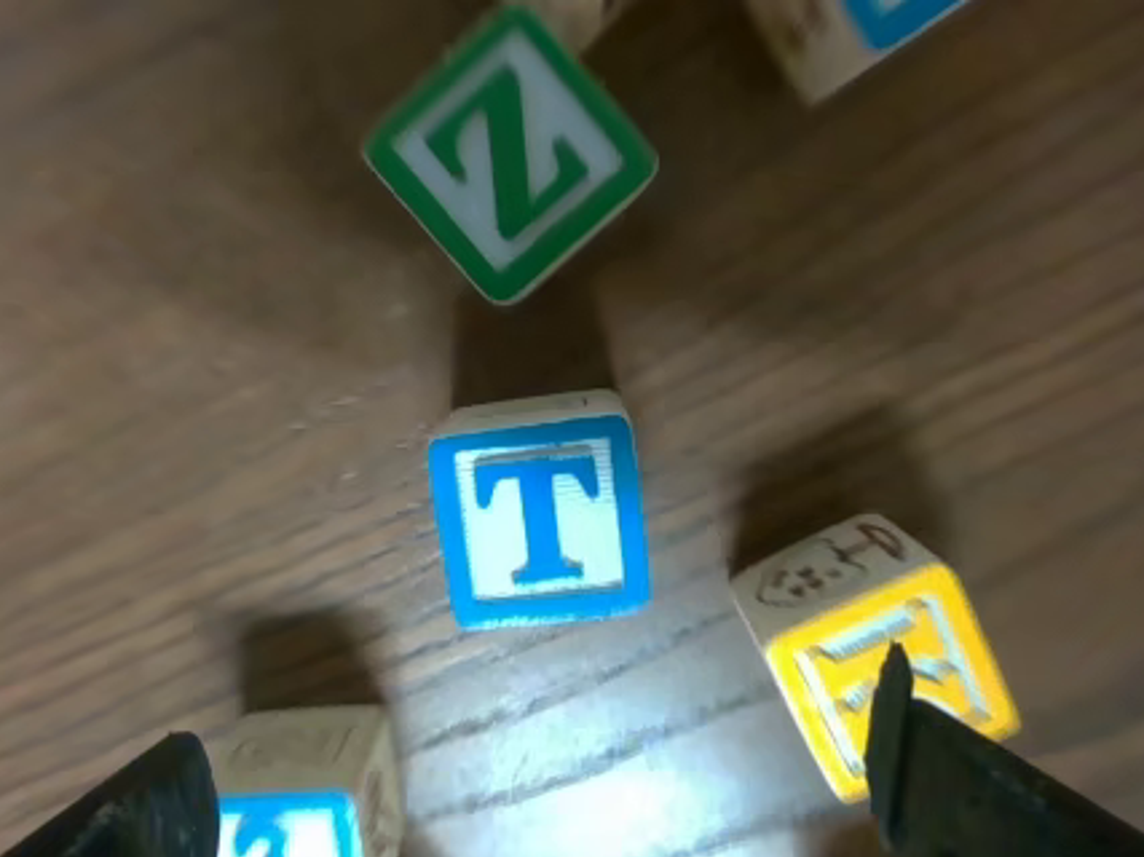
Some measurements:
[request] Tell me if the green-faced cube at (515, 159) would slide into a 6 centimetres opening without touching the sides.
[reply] yes
